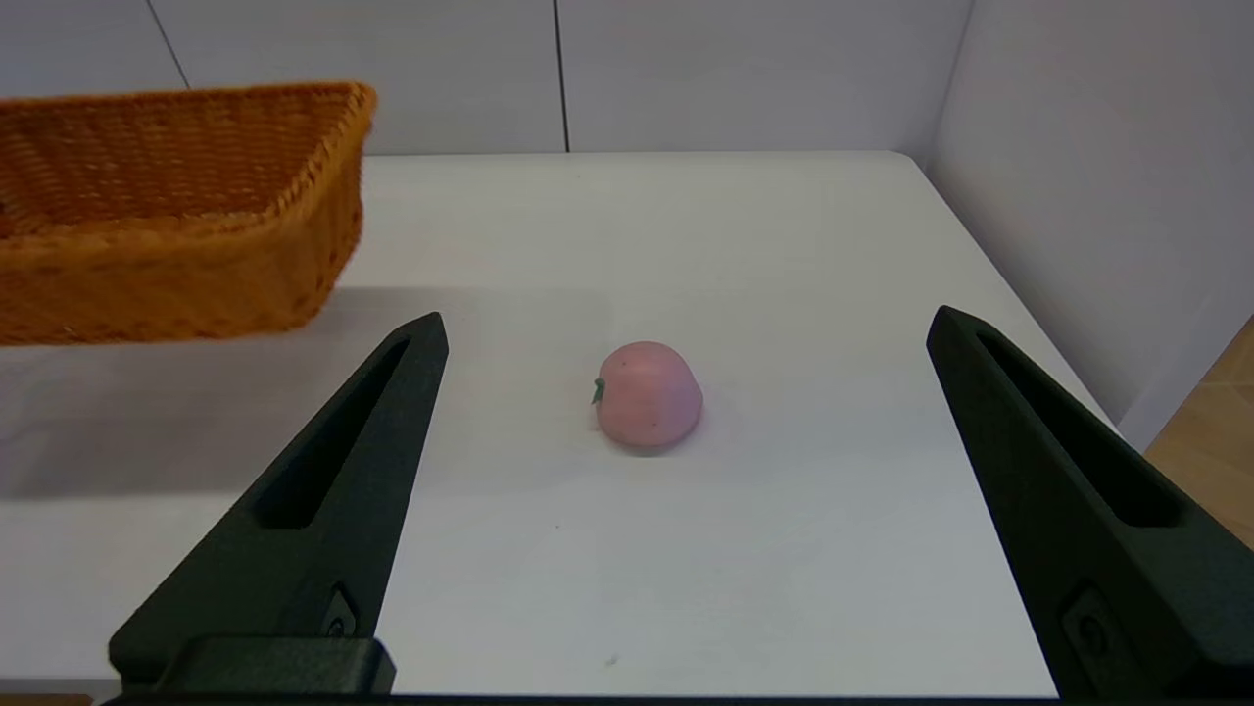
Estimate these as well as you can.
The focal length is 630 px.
[request] Please check if the peach at (646,395)'s width goes beyond 100 mm. Format: JSON
[reply] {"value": false}
[request] The peach at (646,395) and the basket at (175,216): distance? (Unit: millimeters) Format: JSON
[reply] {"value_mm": 373}
